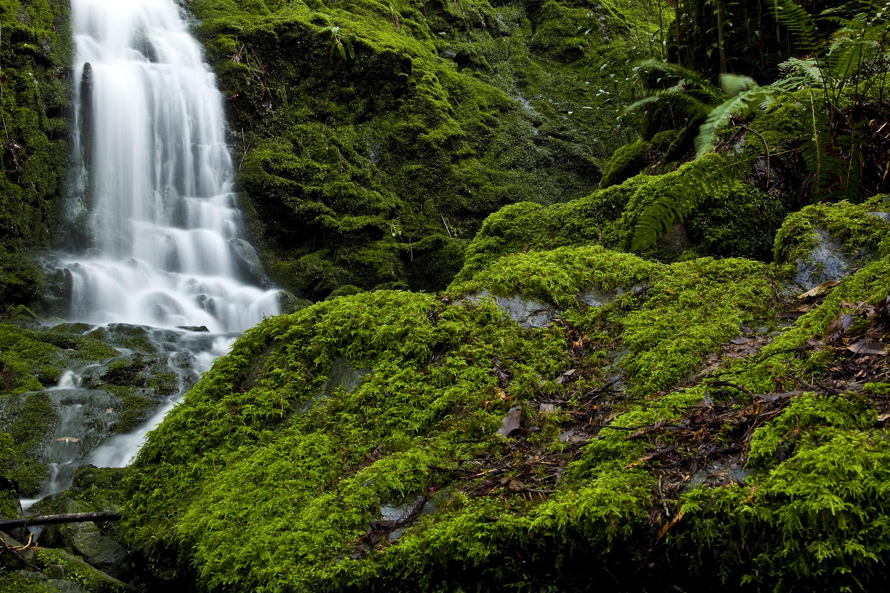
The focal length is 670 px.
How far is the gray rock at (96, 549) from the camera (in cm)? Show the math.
Edge pixels: (72, 525), (127, 570)
True span ≈ 32.6 cm
Span in the image = √((127 - 72)² + (570 - 525)²) = 71 px
Depth = focal length · true span / span in the image = 670 · 32.6 / 71 = 307.6 cm
